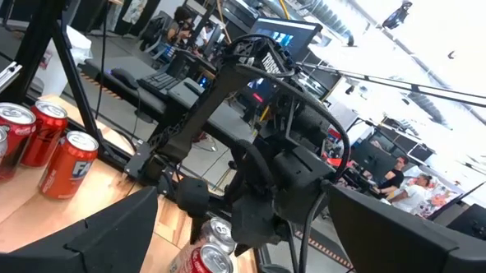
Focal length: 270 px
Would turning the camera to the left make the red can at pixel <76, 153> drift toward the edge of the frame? no
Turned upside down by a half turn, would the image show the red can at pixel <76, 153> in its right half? yes
